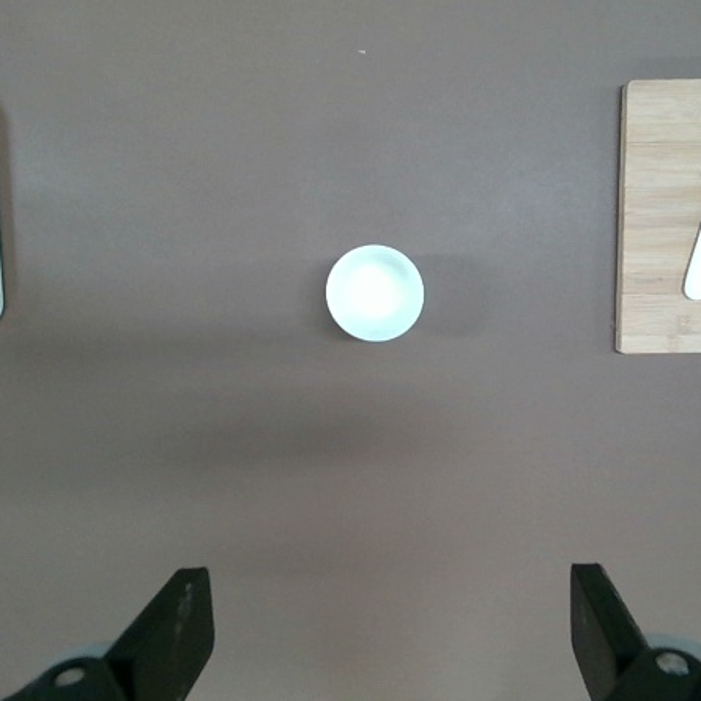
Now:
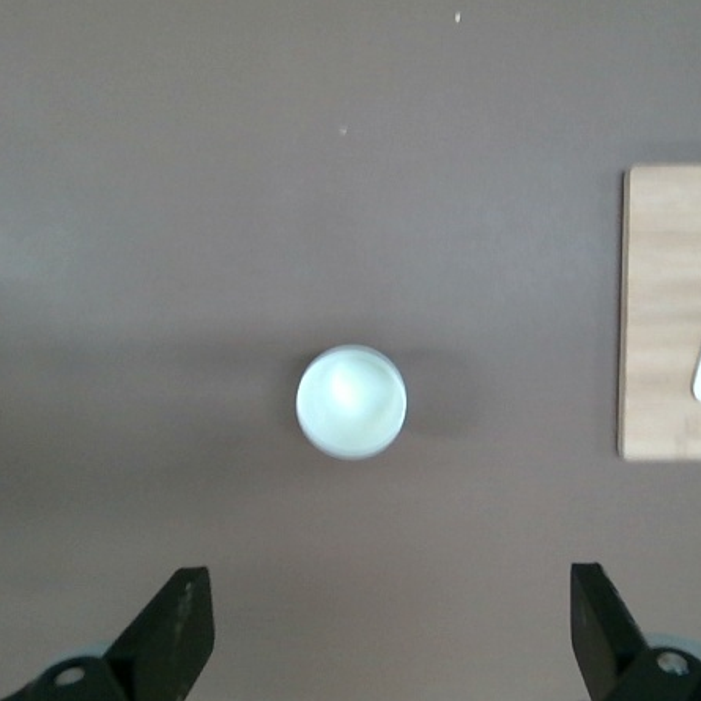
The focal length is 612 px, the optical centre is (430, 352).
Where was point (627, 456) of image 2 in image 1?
[624, 350]
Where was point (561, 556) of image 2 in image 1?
[562, 451]
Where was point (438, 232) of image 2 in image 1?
[451, 144]
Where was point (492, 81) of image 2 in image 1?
[499, 1]
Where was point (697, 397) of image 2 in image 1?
[687, 296]
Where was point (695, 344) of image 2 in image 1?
[686, 246]
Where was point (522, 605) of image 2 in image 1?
[528, 488]
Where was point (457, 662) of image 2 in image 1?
[469, 539]
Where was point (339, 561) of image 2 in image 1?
[363, 448]
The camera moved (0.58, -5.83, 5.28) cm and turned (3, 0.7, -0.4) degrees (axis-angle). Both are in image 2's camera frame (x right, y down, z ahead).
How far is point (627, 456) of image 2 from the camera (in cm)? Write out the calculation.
Same point in image 1: (624, 350)
Lens distortion: small
Corrected for the turn = (624, 350) rotated by (-3, -0.7, 0.4) degrees = (616, 383)
Disparity in y = 383 - 456 = -73 px
Pixels from centre = 383 - 352 = 31 px
Depth = (focal length · move down - pixels from centre · move ahead) / disparity = (612 · (-5.83) - 31 · 5.28) / (-73) = (-3567.96 - 163.68) / (-73) = -3731.64 / (-73) = 51.1 cm
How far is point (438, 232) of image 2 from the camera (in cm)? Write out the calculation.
Same point in image 1: (451, 144)
Lens distortion: small
Corrected for the turn = (451, 144) rotated by (-3, -0.7, 0.4) degrees = (445, 179)
Disparity in y = 179 - 232 = -53 px
Pixels from centre = 179 - 352 = -173 px
Depth = (focal length · move down - pixels from centre · move ahead) / disparity = (612 · (-5.83) - (-173) · 5.28) / (-53) = (-3567.96 - (-913.44)) / (-53) = -2654.52 / (-53) = 50.1 cm
